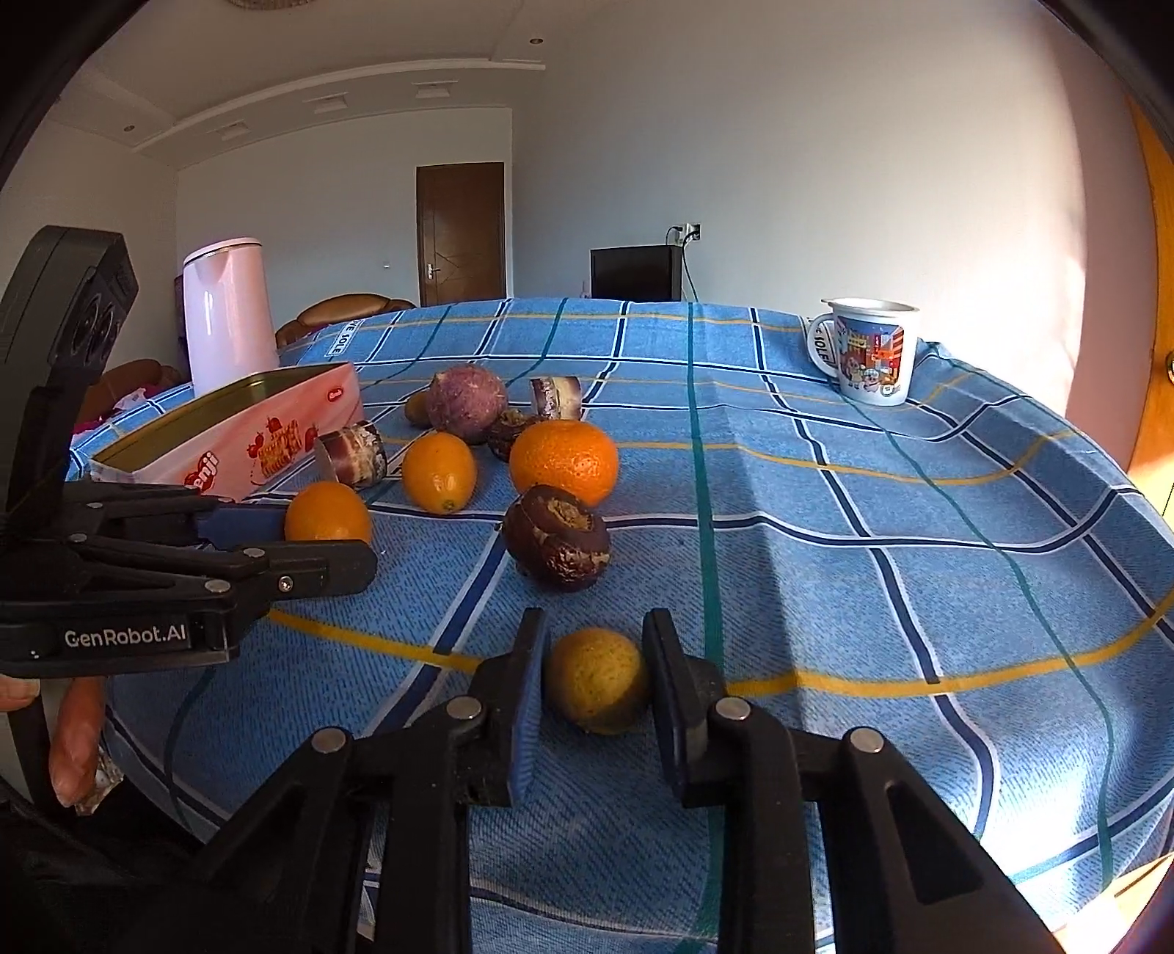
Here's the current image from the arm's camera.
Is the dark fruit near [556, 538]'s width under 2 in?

yes

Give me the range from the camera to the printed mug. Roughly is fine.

Roughly 13 in from the viewpoint.

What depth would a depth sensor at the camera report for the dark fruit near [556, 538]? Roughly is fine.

Maybe 5 in.

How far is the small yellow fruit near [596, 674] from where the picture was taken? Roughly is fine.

Maybe 4 in.

